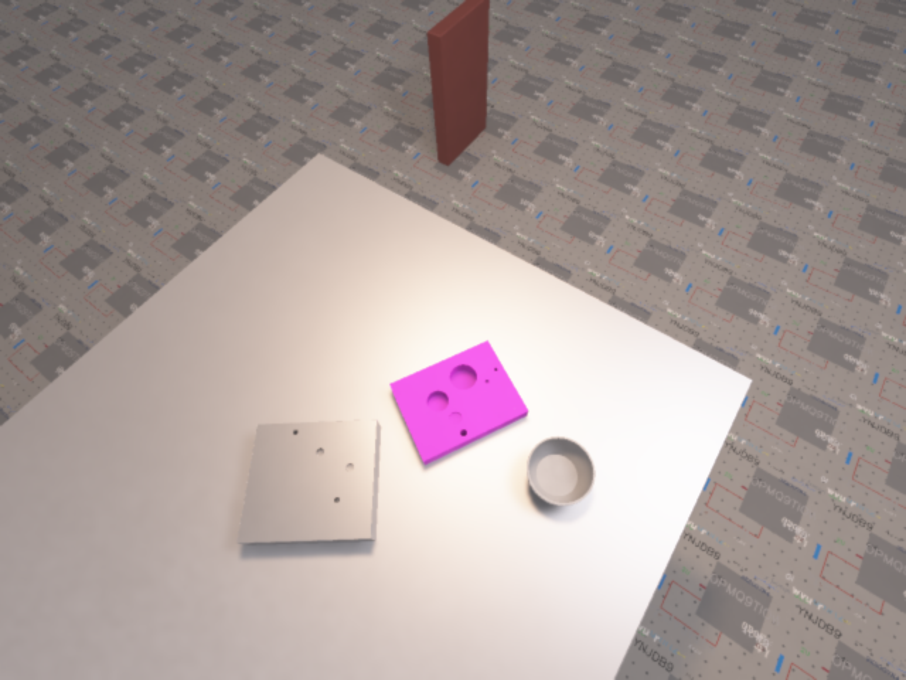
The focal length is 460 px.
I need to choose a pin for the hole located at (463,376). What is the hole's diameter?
35 millimeters

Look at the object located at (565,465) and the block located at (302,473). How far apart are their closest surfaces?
173 millimeters

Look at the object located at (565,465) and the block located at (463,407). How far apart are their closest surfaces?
41 millimeters

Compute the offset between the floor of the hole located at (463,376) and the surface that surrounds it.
18 millimeters

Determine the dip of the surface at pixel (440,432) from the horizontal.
0°

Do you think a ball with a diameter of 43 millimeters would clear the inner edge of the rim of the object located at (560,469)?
yes

